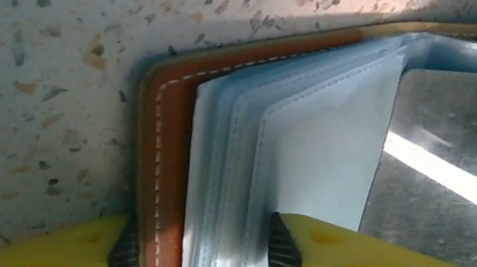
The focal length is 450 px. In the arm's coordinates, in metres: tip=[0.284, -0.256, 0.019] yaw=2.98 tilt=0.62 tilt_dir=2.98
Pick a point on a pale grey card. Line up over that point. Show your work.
Pale grey card: pixel (454, 175)
Going straight down, the gripper lands at: (205, 235)
Error right in the picture ≈ 0.073 m
Error up in the picture ≈ -0.009 m, ignoring height (the point only appears above the landing spot because of the viewpoint)
Picture right, in the arm's axes = (cos(yaw), sin(yaw)) = (cos(2.98), sin(2.98)) = (-0.987, 0.161)
Picture up, in the arm's axes = (-sin(yaw), cos(yaw)) = (-0.161, -0.987)
Move = error right × picture right + error up × picture up = 0.073 × (-0.987, 0.161) + (-0.009) × (-0.161, -0.987) = (-0.071, 0.021) m
Goal = tip + move = (0.284, -0.256) + (-0.071, 0.021) = (0.213, -0.235) m
Length of the move = √((-0.071)² + 0.021²) = 0.074 m
Already lined up (within 0.02 m)? 0.074 ≥ 0.02, so no
